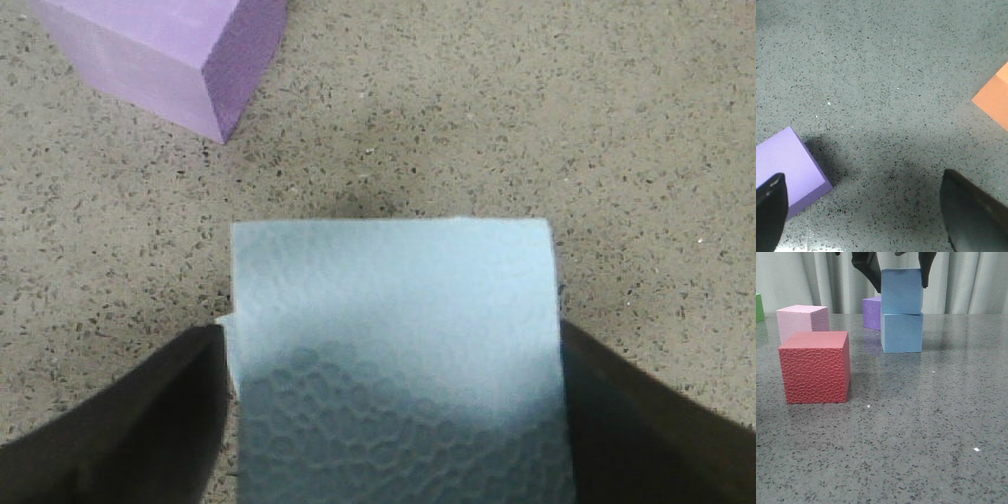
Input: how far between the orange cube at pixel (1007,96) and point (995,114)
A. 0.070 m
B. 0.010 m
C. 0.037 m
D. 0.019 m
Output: C.
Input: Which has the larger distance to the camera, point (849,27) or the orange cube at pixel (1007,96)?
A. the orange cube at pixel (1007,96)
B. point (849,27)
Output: B.
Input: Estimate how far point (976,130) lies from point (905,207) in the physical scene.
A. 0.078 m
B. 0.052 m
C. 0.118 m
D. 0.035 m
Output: C.
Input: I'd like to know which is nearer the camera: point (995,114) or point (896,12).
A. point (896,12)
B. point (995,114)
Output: B.
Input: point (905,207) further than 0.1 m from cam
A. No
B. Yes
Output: B.
